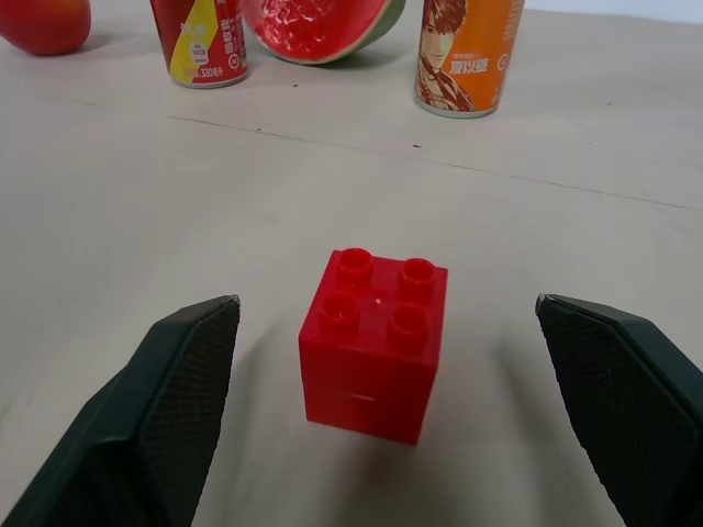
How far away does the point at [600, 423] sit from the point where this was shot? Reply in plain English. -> Looking through the camera, the point at [600, 423] is about 0.076m away.
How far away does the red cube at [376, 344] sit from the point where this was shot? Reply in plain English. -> Looking through the camera, the red cube at [376, 344] is about 0.096m away.
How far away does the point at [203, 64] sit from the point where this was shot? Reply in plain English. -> Looking through the camera, the point at [203, 64] is about 0.309m away.
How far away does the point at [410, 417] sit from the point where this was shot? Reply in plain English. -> Looking through the camera, the point at [410, 417] is about 0.108m away.
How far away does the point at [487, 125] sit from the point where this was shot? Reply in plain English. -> Looking through the camera, the point at [487, 125] is about 0.279m away.
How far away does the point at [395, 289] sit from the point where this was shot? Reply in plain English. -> Looking through the camera, the point at [395, 289] is about 0.109m away.
